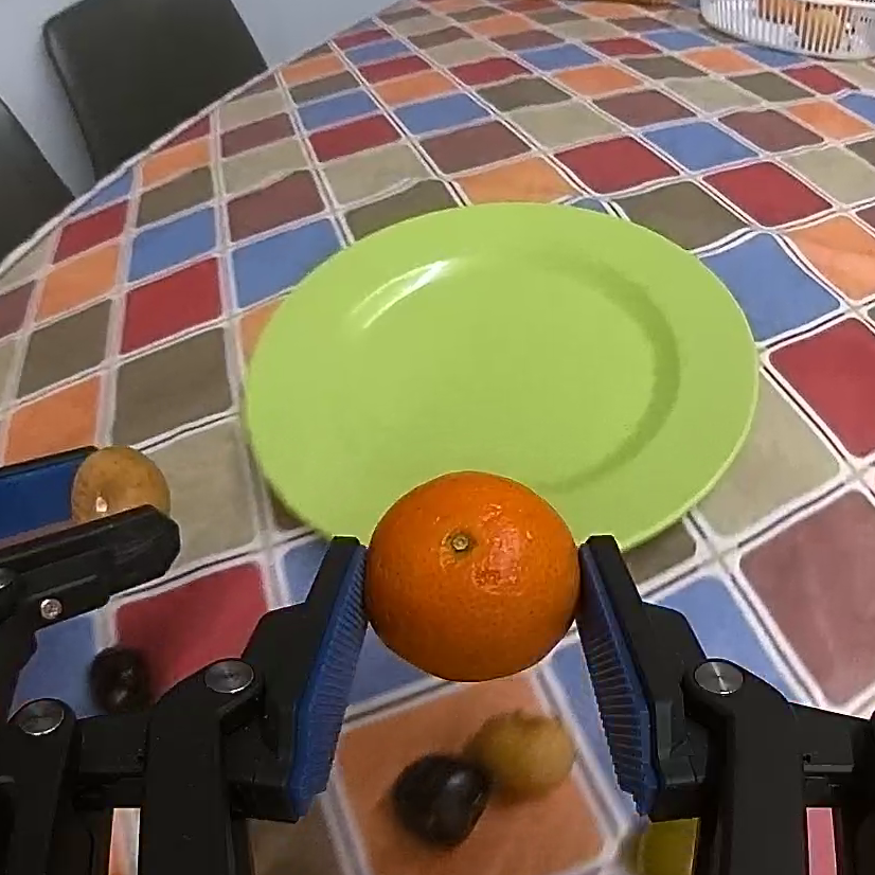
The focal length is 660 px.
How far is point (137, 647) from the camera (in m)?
0.210
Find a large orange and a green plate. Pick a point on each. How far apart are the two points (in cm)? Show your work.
Large orange: pixel (470, 557), depth: about 10.4 cm
Green plate: pixel (565, 352), depth: about 29.3 cm
Gap in the image plane: about 5.8 cm
Depth gap = 29.3 - 10.4 = 18.9 cm
Distance = sqrt(gap in the image plane^2 + depth gap^2) = sqrt(5.8^2 + 18.9^2) = 19.8 cm
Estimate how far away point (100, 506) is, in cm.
14.2
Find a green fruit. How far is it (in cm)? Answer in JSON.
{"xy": [664, 854], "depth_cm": 13.4}
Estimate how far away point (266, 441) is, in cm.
25.3
